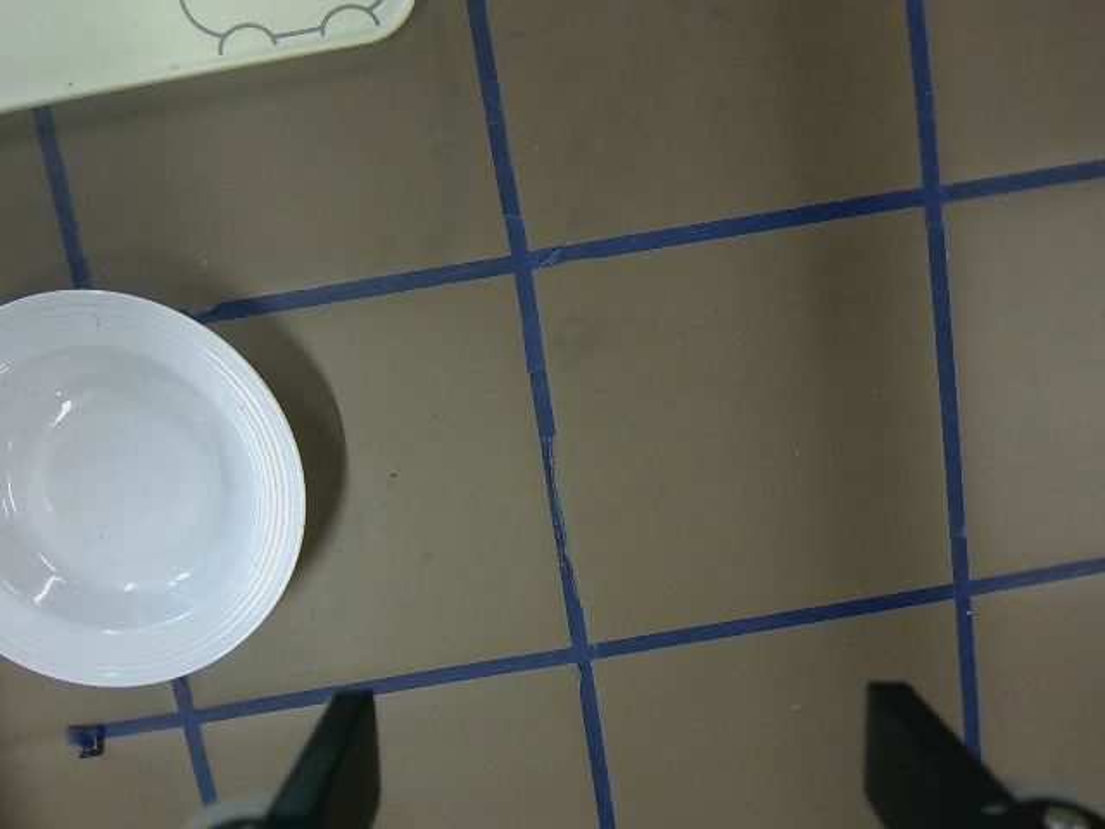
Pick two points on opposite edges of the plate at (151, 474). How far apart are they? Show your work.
Physical size ≈ 21.6 cm
Edges: (152, 303), (152, 681)
Size in pixels = 681 - 303 = 378 px
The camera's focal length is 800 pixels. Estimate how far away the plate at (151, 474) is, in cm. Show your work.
Depth = focal length × physical size / size in pixels = 800 × 21.6 / 378 = 45.7 cm
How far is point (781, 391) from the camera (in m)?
0.478
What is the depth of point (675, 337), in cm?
47.1
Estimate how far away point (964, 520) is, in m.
0.494
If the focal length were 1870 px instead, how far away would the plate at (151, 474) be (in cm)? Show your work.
Depth = focal length × physical size / size in pixels = 1870 × 21.6 / 378 = 106.9 cm
